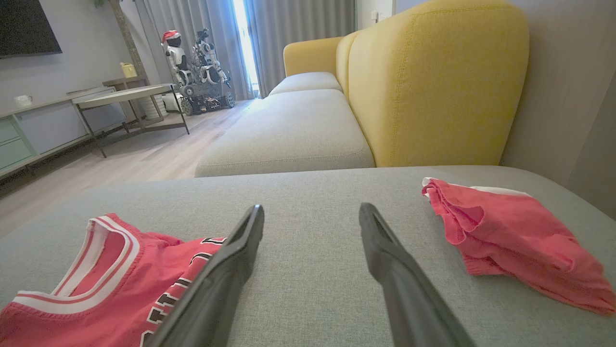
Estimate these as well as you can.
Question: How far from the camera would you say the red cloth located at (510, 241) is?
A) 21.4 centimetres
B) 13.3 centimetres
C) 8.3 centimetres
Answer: A

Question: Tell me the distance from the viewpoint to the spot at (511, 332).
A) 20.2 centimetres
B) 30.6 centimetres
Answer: A

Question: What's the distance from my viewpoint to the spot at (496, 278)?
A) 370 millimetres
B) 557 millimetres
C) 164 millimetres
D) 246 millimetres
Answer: D

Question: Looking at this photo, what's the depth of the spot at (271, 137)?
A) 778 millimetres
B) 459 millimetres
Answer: A

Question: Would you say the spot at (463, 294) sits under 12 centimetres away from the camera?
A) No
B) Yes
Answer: A

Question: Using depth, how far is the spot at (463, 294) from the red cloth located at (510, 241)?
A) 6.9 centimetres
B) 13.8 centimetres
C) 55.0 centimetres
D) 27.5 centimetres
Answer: A

